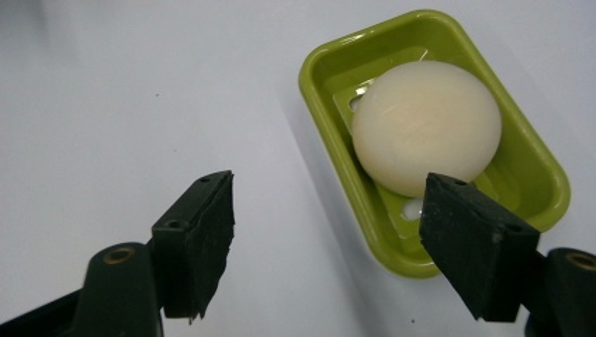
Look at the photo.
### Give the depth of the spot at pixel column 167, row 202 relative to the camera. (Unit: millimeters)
188 millimeters

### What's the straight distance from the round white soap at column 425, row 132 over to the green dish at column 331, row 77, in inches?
3 inches

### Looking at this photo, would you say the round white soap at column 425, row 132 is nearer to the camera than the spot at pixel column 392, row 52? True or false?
true

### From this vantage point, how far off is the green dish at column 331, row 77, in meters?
0.18 meters

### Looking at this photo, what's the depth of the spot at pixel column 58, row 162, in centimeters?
21 centimeters

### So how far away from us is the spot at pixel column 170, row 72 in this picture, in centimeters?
22 centimeters

